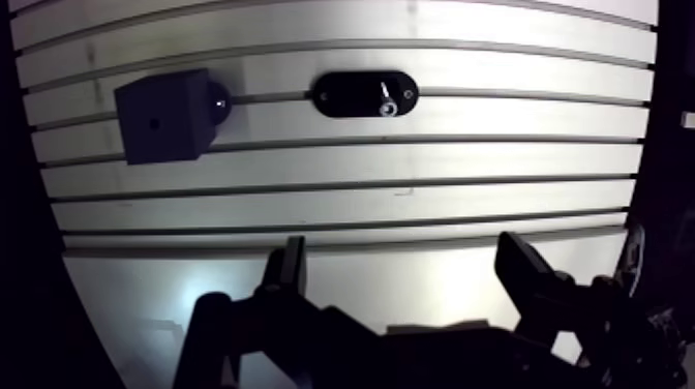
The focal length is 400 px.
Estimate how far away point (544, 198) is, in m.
0.437
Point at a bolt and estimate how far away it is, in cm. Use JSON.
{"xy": [386, 101], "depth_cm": 34.3}
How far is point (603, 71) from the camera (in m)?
0.368
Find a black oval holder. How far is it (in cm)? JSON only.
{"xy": [363, 94], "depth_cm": 37.3}
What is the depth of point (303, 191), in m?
0.433
